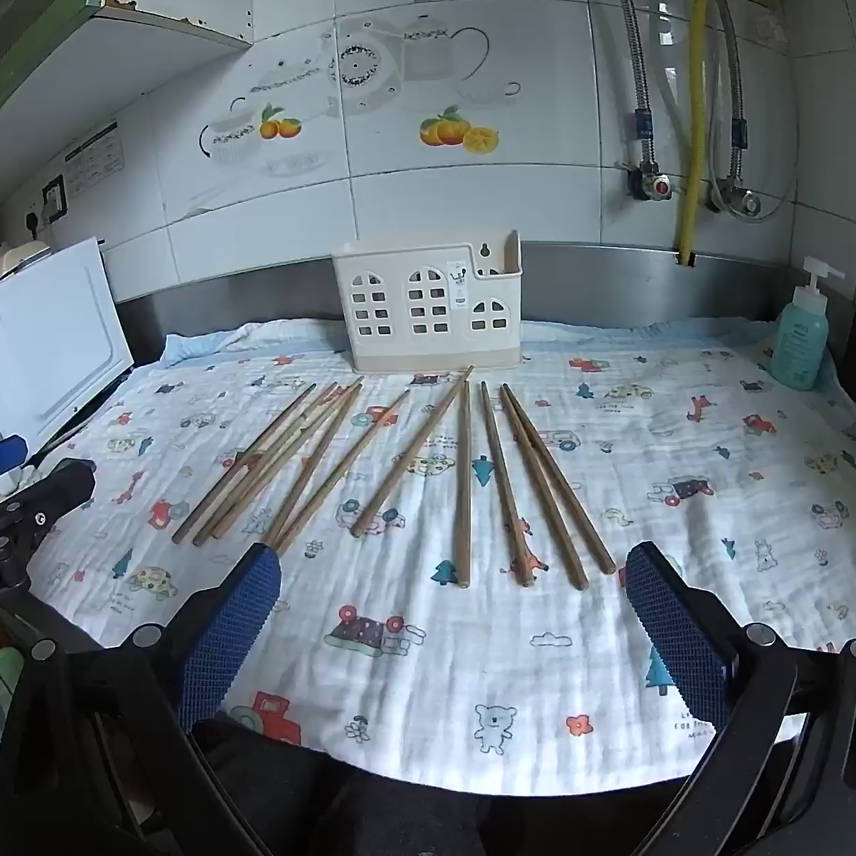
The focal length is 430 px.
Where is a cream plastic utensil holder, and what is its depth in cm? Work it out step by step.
Location: (432, 301)
Edges: (343, 309), (520, 296)
Size in pixels = sqrt((520 - 343)**2 + (309 - 296)**2) = 177 px
True size ~ 18.7 cm
Depth = focal length * true size / size in pixels = 430 * 18.7 / 177 = 45.4 cm
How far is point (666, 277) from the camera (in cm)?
49.9
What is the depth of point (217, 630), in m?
0.071
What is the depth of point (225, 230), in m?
0.532
